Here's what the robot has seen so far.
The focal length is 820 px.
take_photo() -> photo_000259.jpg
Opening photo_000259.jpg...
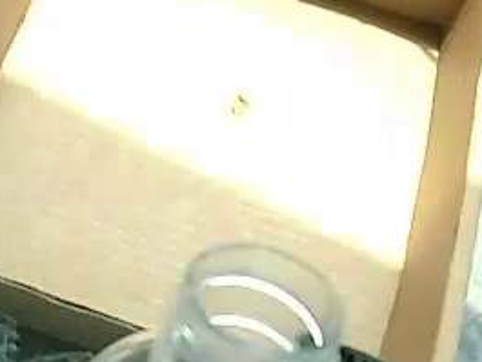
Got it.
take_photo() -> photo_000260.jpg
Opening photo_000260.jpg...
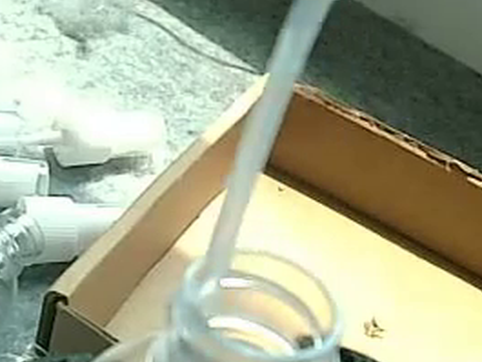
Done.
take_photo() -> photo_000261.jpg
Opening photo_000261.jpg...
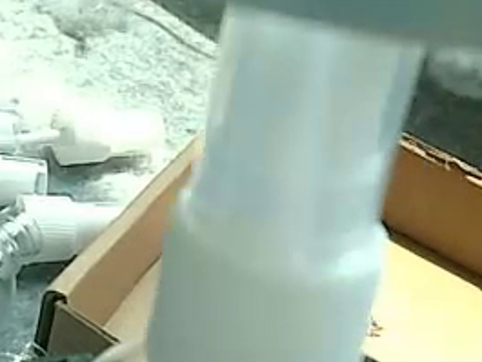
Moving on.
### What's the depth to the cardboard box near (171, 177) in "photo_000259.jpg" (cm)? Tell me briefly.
Its depth is about 25.7 centimetres.

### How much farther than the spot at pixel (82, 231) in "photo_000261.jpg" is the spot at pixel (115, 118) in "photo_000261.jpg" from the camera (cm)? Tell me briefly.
It's 4.3 centimetres deeper.

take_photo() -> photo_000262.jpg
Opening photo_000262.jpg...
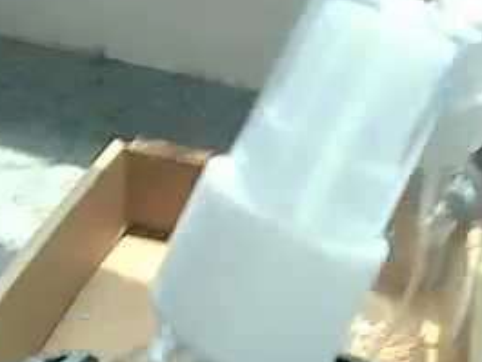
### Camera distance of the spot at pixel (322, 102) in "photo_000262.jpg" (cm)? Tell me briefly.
It's about 7.8 centimetres away.

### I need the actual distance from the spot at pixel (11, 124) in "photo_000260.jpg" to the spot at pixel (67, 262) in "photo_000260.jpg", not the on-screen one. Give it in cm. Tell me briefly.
They're about 6.0 centimetres apart.

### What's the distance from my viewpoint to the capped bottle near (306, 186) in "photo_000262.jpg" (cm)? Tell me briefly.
Around 7.9 centimetres.

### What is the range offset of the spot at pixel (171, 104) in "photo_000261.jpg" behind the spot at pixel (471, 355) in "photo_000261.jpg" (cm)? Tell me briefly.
6.6 centimetres farther.

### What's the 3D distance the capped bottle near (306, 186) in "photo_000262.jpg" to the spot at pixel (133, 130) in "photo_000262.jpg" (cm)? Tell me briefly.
It's about 36.0 centimetres.

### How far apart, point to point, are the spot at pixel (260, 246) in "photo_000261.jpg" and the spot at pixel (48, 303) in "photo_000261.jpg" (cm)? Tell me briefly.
Roughly 14.2 centimetres in a straight line.

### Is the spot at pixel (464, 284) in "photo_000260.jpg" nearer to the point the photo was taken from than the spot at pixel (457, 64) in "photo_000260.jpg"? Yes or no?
Yes

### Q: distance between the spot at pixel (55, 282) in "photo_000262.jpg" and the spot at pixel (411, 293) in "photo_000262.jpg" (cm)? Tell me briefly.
I get 12.9 centimetres.

